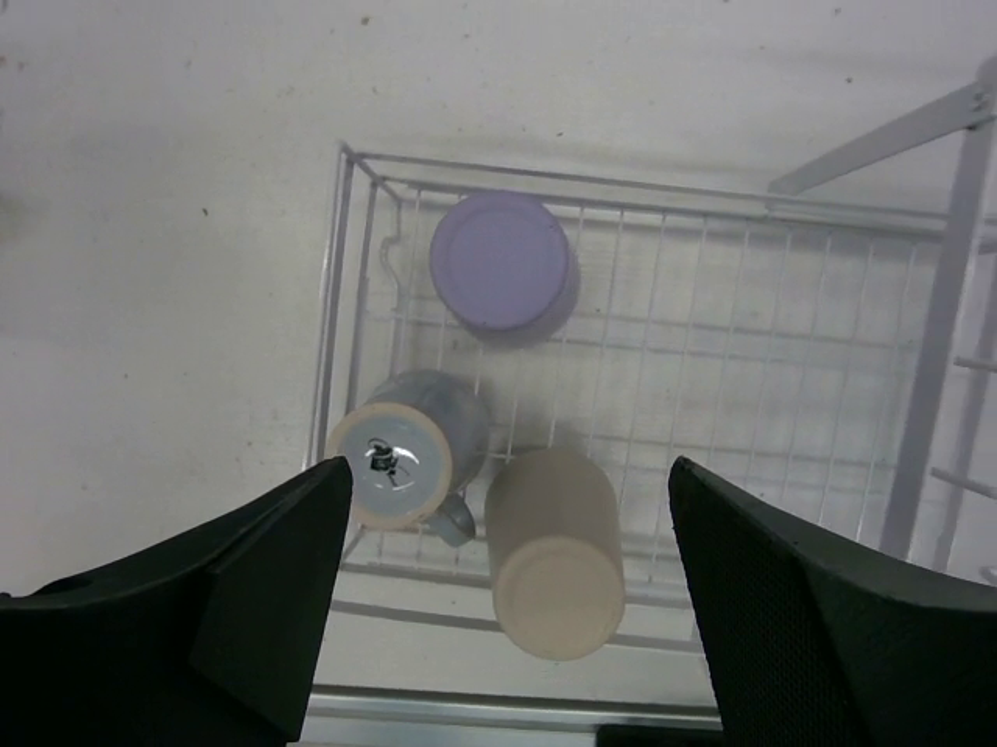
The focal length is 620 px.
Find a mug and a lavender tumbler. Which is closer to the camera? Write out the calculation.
Mug: at (413, 444), depth ~ 31.1 cm
Lavender tumbler: at (503, 263), depth ~ 26.2 cm
Compare the depths: 26.2 < 31.1
Closer to the camera: lavender tumbler
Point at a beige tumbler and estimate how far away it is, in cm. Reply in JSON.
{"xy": [552, 522], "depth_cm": 28.9}
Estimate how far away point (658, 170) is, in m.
0.425
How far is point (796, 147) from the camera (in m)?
0.420
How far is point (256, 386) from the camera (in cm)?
44.9
